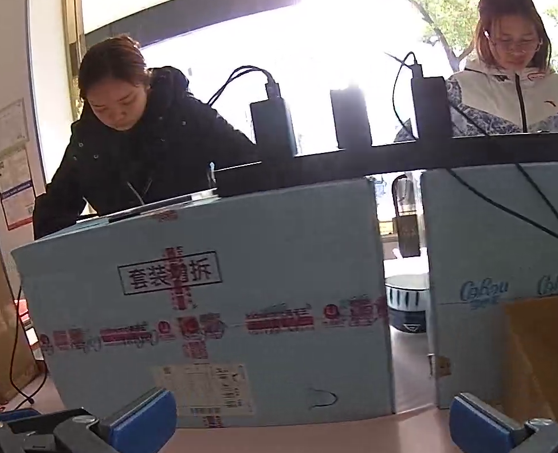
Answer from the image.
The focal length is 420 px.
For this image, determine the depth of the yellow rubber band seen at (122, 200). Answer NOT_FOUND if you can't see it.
NOT_FOUND
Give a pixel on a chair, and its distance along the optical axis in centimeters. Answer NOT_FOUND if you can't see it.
NOT_FOUND
